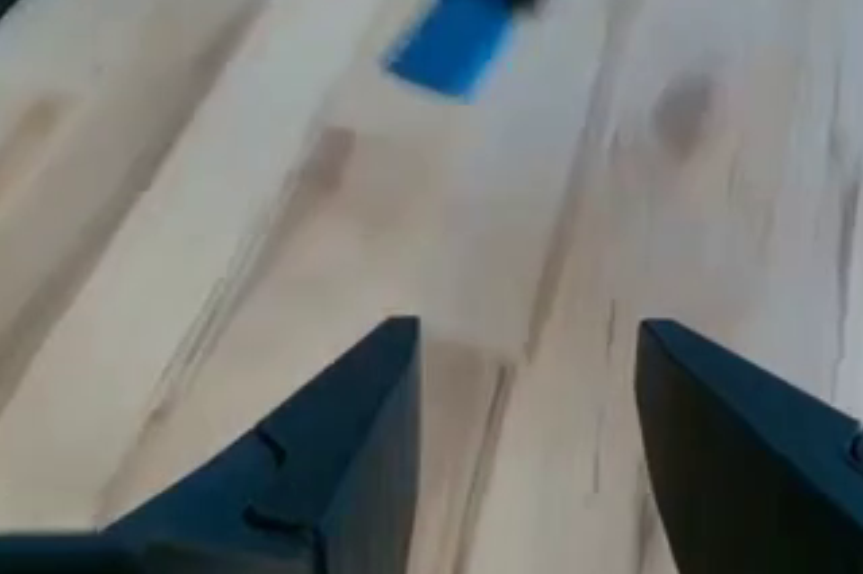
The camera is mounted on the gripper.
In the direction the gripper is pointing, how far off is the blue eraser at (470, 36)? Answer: About 11.1 cm along the axis.
